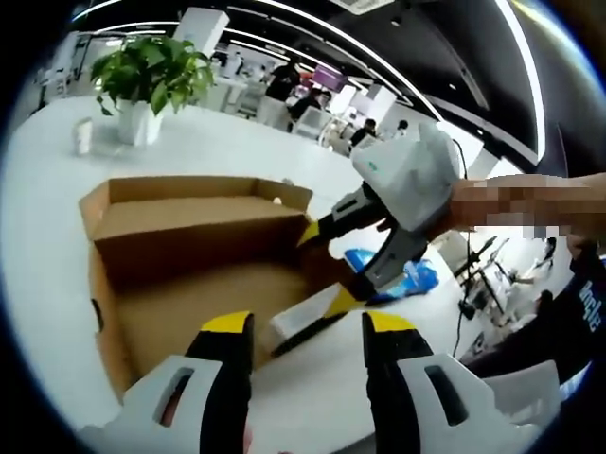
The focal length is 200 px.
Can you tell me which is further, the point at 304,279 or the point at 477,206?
the point at 304,279

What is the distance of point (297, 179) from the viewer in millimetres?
604

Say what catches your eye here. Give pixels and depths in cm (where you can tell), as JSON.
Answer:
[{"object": "small white cup", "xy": [83, 136]}, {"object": "blue soft packet", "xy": [418, 280], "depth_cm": 42.1}, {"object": "long white carton", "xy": [305, 322], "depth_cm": 19.4}, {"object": "open brown cardboard shoe box", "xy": [189, 222], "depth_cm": 18.8}, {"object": "potted green plant", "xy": [155, 76]}]

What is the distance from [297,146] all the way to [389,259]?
0.828 meters

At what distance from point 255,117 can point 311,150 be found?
222.3cm

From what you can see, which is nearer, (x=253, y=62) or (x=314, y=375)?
(x=314, y=375)

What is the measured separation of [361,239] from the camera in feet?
1.679

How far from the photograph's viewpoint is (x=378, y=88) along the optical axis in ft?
16.105

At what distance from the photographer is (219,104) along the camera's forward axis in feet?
7.874

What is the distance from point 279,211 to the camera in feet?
0.953

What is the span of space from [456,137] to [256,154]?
19.105ft

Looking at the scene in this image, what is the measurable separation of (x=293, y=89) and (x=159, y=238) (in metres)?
2.902

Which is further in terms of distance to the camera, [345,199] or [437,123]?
[437,123]

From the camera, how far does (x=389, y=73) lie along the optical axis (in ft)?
12.884

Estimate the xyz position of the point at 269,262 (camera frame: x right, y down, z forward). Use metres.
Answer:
(-0.065, 0.058, 0.313)

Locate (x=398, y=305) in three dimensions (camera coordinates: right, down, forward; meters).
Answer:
(0.189, 0.171, 0.378)

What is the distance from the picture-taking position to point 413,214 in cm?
13.4

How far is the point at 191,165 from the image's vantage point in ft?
1.314
